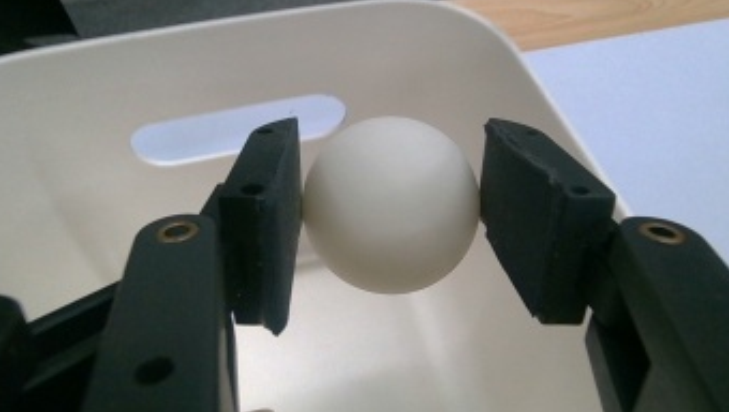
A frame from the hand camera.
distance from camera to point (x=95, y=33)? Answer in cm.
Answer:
It's roughly 138.4 cm from the lens.
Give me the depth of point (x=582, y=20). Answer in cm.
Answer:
I'd estimate 41.1 cm.
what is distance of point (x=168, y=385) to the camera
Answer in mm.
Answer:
Maybe 51 mm.
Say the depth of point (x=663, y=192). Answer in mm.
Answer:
That's 292 mm.
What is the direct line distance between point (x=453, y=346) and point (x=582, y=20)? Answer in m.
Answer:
About 0.333 m.
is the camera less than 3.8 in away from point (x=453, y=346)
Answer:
No
